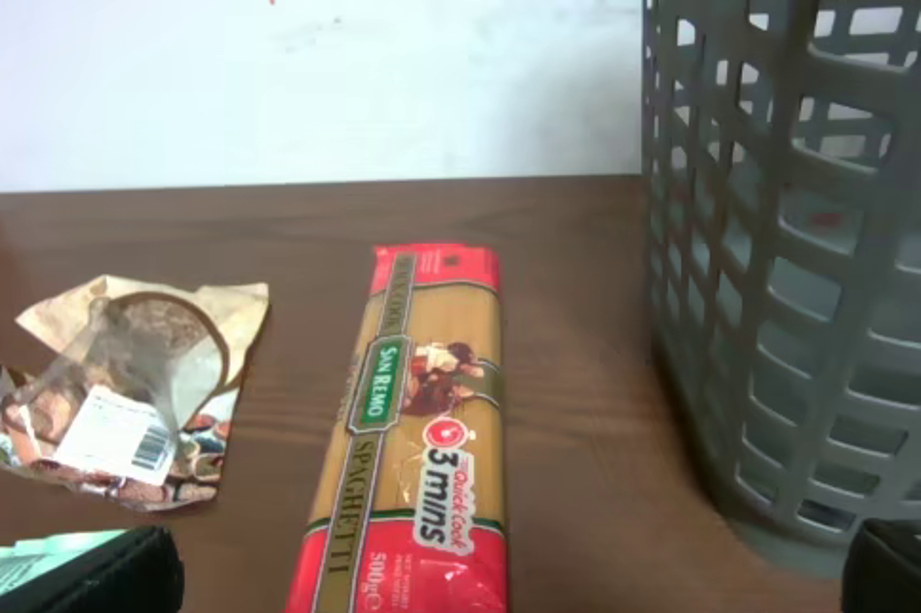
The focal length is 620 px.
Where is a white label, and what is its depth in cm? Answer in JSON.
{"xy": [118, 444], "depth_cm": 30.6}
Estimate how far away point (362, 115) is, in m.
0.58
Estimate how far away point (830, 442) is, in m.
0.21
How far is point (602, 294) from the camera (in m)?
0.44
